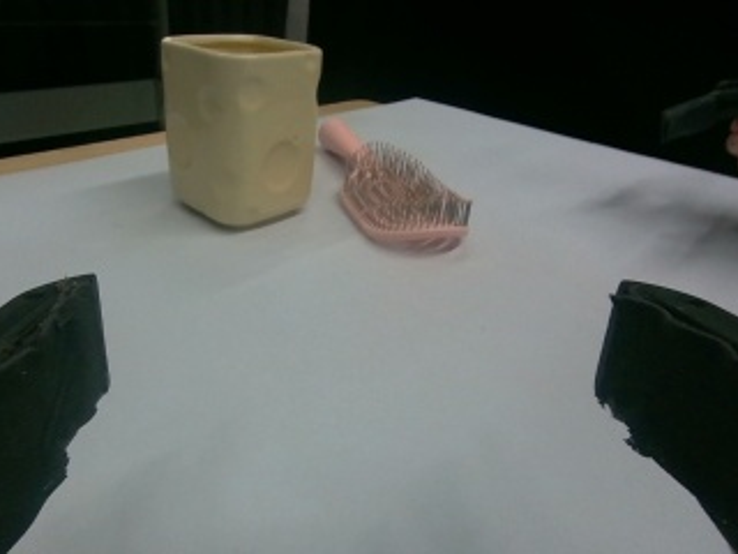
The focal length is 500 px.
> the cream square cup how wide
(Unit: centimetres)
9.7
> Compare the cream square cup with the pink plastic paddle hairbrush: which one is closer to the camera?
cream square cup
